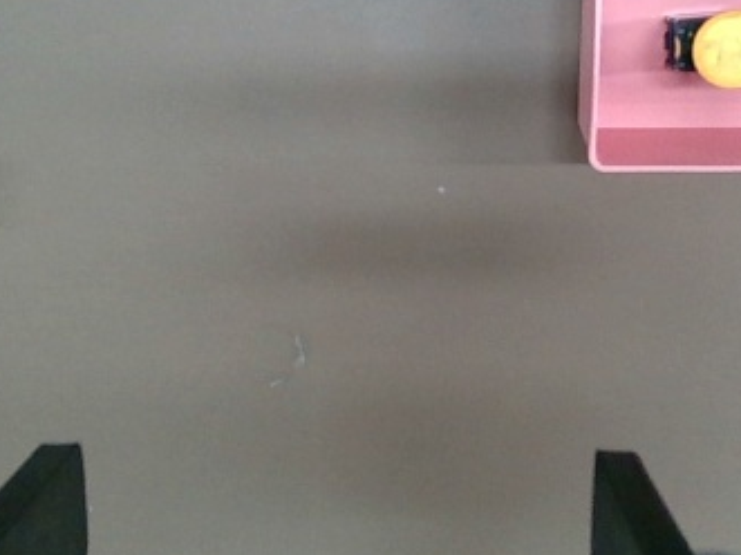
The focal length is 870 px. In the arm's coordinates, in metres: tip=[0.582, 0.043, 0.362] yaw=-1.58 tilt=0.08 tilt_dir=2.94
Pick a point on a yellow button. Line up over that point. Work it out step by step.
Yellow button: pixel (735, 48)
Spot straight below the gripper: (389, 137)
Gap right in the picture ≈ 0.173 m
Gap up in the picture ≈ 0.058 m
Picture right, in the arm's axes = (cos(yaw), sin(yaw)) = (cos(-1.58), sin(-1.58)) = (-0.009, -1.000)
Picture up, in the arm's axes = (-sin(yaw), cos(yaw)) = (1.000, -0.009)
Move = gap right × picture right + gap up × picture up = 0.173 × (-0.009, -1.000) + 0.058 × (1.000, -0.009) = (0.056, -0.174) m
Target = tip + move = (0.582, 0.043) + (0.056, -0.174) = (0.638, -0.131) m
Length of the move = √(0.056² + (-0.174)²) = 0.183 m
Lined up before the move (within 0.02 m)? 0.183 ≥ 0.02, so no
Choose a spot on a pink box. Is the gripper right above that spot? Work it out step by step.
Pink box: pixel (654, 119)
Spot straight below the gripper: (389, 137)
Gap right in the picture ≈ 0.159 m
Gap up in the picture ≈ 0.009 m
Picture right, in the arm's axes = (cos(yaw), sin(yaw)) = (cos(-1.58), sin(-1.58)) = (-0.009, -1.000)
Picture up, in the arm's axes = (-sin(yaw), cos(yaw)) = (1.000, -0.009)
Move = gap right × picture right + gap up × picture up = 0.159 × (-0.009, -1.000) + 0.009 × (1.000, -0.009) = (0.008, -0.159) m
Target = tip + move = (0.582, 0.043) + (0.008, -0.159) = (0.590, -0.116) m
Length of the move = √(0.008² + (-0.159)²) = 0.159 m
Lined up (within 0.02 m)? 0.159 ≥ 0.02, so no
